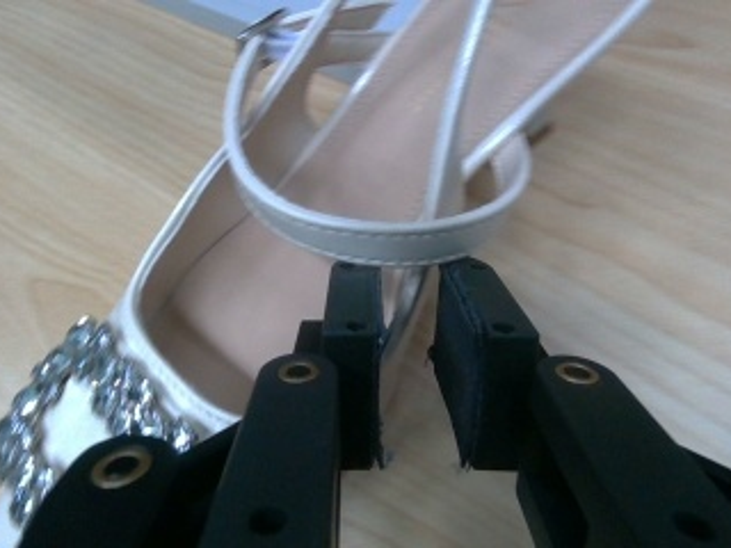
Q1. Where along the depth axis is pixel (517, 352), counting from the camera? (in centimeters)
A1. It's roughly 7.6 centimeters from the lens.

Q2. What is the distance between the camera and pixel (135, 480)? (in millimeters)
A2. That's 55 millimeters.

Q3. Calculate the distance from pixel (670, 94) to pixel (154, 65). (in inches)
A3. Estimated: 8.5 inches.

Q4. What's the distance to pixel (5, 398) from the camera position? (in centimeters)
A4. It's 15.2 centimeters away.

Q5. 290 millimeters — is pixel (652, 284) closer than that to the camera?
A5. Yes.

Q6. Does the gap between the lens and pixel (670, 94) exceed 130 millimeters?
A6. Yes.

